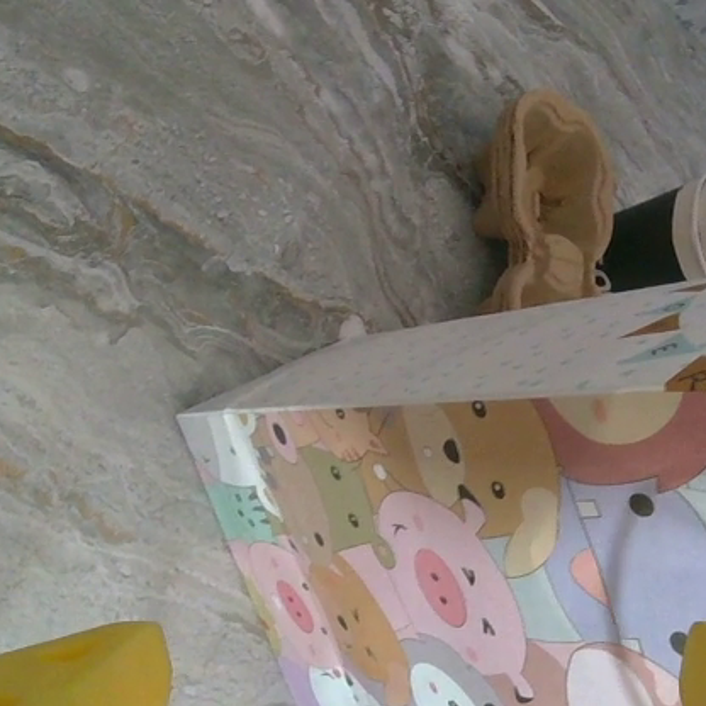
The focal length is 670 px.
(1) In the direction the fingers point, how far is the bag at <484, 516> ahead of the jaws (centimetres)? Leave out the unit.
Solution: 8.9
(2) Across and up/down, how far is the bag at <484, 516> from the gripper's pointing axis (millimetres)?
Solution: right by 17; down by 37
